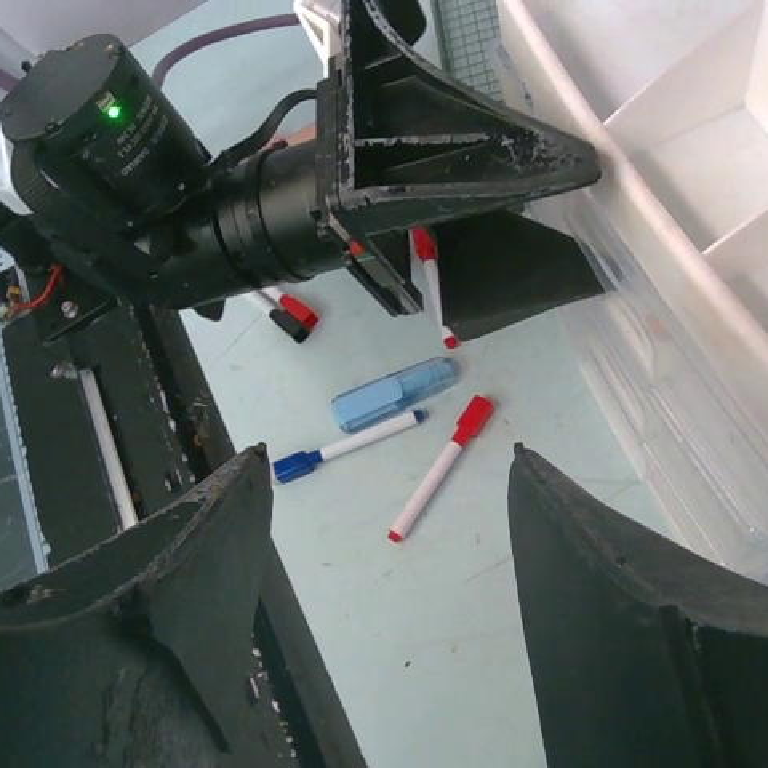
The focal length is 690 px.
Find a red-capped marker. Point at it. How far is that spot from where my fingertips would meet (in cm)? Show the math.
Where the fingertips would meet: pixel (388, 462), depth ≈ 14.9 cm
Red-capped marker: pixel (477, 412), depth ≈ 43.5 cm
Ahead = object depth - fingertip depth = 43.5 - 14.9 = 28.6 cm
Right of the fingertips ≈ 5.3 cm
Down from the fingertips ≈ 0.0 cm
Straight-line distance = √(ahead² + right² + down²) = √(28.6² + 5.3² + 0.0²) = 29.1 cm
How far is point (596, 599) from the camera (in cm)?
8.5
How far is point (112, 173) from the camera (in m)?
0.260
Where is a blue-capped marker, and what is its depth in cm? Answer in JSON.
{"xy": [298, 464], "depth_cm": 45.4}
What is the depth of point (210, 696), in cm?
9.9
